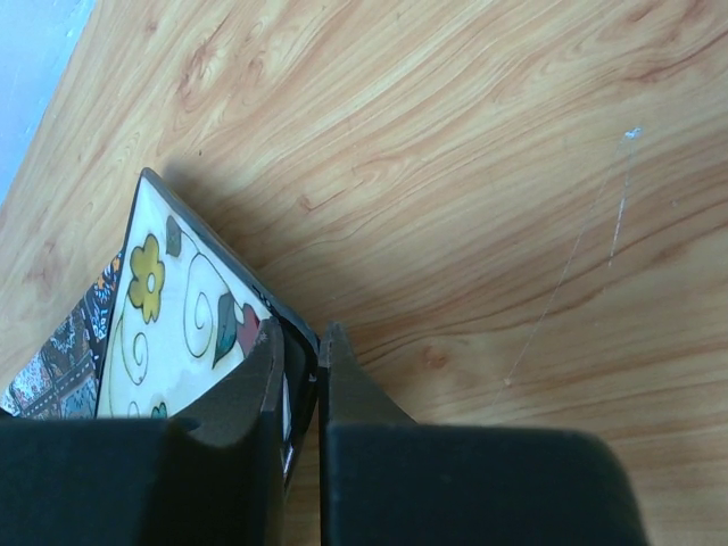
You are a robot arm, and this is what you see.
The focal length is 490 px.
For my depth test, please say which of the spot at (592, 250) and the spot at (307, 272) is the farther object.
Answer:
spot at (307, 272)
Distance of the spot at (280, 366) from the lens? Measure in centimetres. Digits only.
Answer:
10.4
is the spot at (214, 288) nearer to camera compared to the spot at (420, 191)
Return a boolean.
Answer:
False
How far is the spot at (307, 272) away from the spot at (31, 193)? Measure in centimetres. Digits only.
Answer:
44.4
